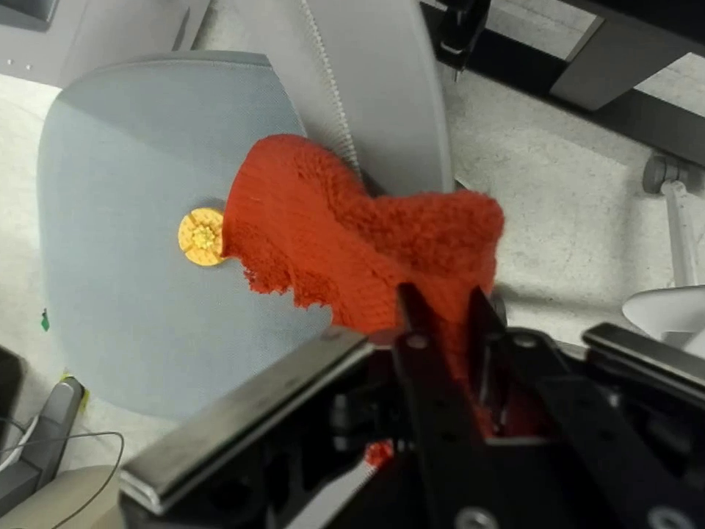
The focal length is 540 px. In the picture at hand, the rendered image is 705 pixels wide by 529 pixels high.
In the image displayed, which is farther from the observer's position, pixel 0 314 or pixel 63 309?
pixel 0 314

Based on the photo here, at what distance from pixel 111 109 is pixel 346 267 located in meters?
0.607

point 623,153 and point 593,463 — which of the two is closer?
point 593,463

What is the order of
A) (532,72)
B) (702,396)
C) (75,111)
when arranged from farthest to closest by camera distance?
1. (532,72)
2. (75,111)
3. (702,396)

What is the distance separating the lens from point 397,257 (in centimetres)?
16.1

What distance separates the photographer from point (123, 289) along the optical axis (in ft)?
2.367

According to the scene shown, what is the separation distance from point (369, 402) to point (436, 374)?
22 mm

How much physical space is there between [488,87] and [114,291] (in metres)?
0.738

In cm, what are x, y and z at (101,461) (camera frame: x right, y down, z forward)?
(-62.1, 48.9, 133.3)

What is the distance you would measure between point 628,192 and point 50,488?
1401 millimetres

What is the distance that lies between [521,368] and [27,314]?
147.8 centimetres

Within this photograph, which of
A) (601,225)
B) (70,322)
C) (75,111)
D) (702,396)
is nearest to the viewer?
(702,396)

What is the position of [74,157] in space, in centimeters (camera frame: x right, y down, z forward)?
(-36.3, -14.0, 70.2)

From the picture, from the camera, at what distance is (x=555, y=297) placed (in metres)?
1.042

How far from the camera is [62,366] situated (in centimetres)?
132.7

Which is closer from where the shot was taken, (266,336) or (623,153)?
(266,336)

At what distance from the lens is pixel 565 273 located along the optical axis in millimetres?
1032

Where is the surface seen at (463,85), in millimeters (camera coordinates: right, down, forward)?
(209, -337, 1014)

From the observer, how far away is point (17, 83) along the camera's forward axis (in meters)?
1.237

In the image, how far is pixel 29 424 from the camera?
4.453 ft

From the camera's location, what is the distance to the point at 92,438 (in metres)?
1.329

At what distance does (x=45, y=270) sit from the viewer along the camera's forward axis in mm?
757

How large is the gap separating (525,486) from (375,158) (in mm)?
131
